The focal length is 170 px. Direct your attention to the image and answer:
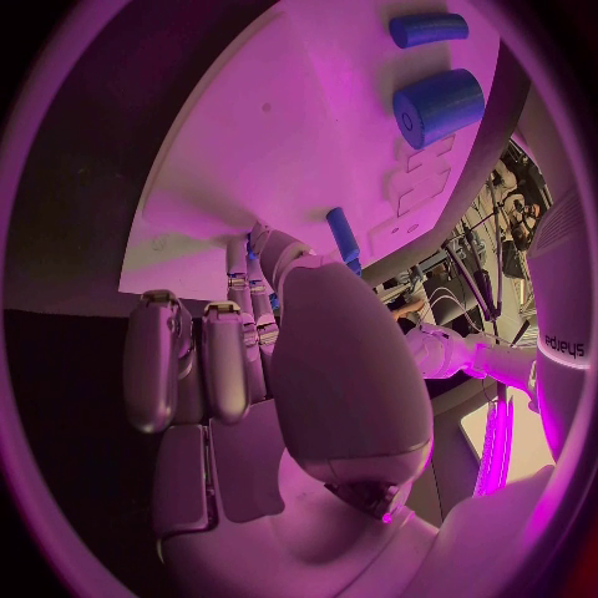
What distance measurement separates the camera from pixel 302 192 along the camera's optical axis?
4.85 inches

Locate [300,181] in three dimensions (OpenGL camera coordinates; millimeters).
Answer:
(5, 70, -113)

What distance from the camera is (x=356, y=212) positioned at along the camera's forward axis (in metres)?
0.169

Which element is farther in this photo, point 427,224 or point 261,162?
point 427,224

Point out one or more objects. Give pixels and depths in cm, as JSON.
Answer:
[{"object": "peg", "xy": [343, 234], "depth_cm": 13.2}]

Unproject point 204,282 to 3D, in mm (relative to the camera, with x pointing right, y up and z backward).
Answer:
(-107, 15, -184)

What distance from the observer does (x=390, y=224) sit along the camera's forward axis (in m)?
0.205

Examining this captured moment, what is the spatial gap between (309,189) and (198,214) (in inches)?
3.38

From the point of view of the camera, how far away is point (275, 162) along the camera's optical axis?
94mm

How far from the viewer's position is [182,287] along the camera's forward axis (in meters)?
0.171

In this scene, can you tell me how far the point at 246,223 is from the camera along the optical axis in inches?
5.16

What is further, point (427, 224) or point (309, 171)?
point (427, 224)

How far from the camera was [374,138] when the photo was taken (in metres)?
0.093

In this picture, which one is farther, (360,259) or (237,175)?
(360,259)

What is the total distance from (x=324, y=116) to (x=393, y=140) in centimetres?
6.5

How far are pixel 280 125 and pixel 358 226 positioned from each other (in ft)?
0.489

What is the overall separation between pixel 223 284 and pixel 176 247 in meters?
0.089

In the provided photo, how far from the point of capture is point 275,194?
0.384 ft
